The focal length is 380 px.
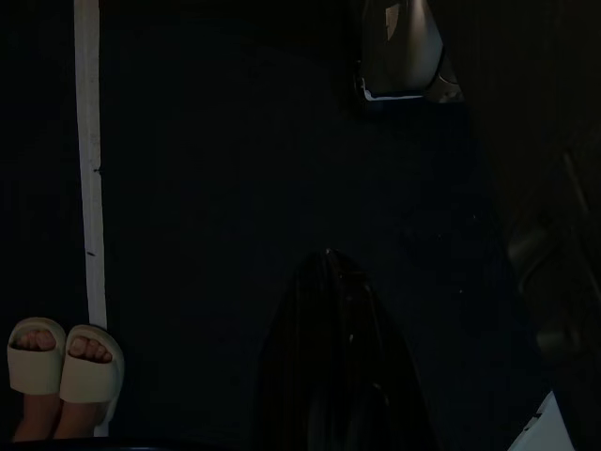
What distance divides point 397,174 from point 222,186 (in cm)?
27.7

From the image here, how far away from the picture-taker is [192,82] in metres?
0.54

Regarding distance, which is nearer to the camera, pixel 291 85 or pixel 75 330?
pixel 291 85

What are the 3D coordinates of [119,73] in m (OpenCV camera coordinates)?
(-0.258, -0.221, 0.538)

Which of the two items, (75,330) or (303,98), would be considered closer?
(303,98)

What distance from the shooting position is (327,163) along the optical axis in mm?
586

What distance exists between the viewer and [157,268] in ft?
2.17

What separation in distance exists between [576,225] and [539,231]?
0.048ft

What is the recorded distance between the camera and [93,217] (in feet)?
2.05

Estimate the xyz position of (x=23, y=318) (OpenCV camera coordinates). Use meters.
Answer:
(-0.514, 0.167, 0.701)

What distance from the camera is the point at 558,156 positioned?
0.427ft

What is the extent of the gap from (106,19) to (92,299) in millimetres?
460

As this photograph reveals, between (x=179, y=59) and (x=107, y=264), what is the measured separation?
0.37 meters

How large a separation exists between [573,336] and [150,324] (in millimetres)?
693

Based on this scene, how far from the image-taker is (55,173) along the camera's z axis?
1.965ft

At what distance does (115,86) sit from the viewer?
54.5 cm

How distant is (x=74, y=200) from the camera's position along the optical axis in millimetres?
615

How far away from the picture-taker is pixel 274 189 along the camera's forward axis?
604mm

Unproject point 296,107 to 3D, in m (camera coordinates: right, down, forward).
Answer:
(-0.005, -0.176, 0.552)

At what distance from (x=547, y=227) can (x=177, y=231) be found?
577 mm
